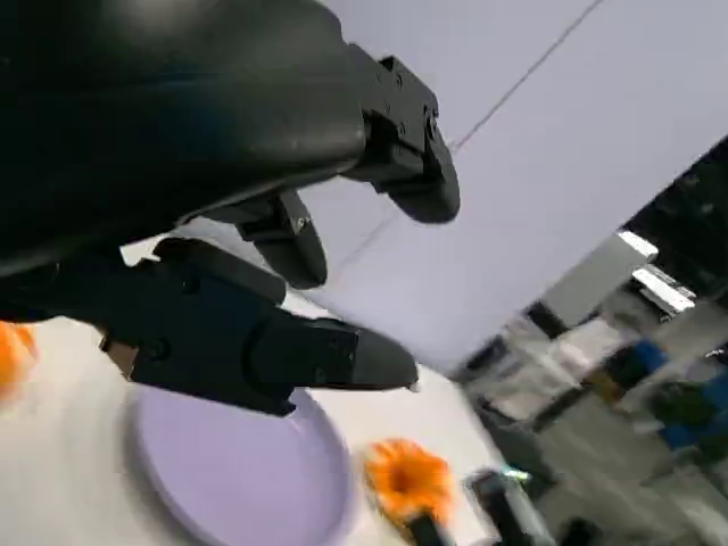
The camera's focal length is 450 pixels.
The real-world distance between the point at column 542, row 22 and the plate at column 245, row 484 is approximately 63 cm.
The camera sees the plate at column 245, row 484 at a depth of 34 cm.
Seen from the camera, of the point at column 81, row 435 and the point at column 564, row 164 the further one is the point at column 564, row 164.
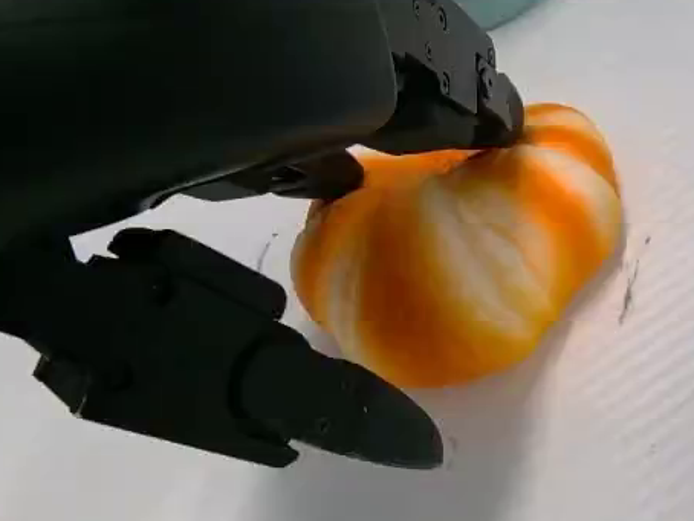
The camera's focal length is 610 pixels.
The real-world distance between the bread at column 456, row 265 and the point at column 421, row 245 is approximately 1 cm.
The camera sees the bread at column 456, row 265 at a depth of 16 cm.
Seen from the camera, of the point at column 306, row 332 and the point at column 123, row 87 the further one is the point at column 306, row 332.
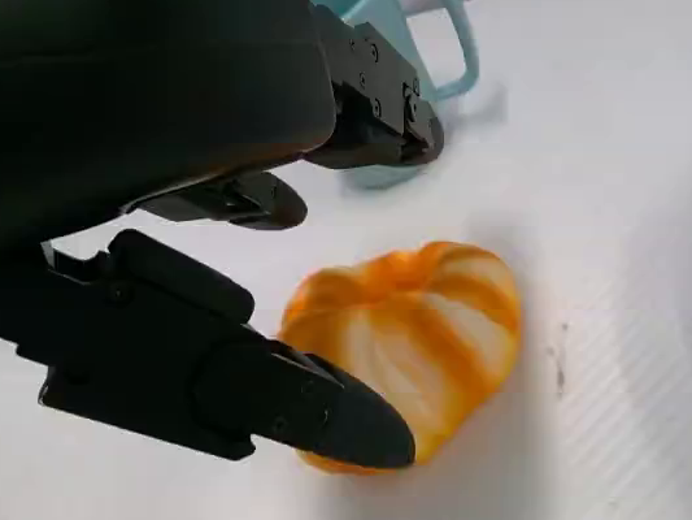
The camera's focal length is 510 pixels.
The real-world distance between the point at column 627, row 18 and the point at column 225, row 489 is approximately 34 cm.
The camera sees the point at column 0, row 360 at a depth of 43 cm.
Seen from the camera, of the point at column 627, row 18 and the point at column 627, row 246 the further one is the point at column 627, row 18.
